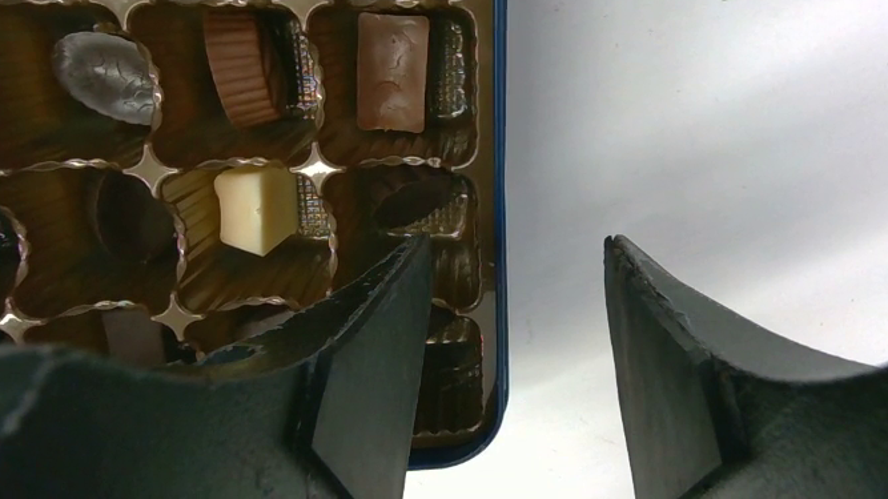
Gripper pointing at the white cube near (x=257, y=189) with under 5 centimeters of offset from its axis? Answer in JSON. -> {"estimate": false}
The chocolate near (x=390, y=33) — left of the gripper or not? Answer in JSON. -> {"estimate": true}
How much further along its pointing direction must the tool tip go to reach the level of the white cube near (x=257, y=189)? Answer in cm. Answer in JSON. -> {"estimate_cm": 2.4}
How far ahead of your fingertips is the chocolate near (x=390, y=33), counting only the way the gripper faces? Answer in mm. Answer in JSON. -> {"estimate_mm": 54}
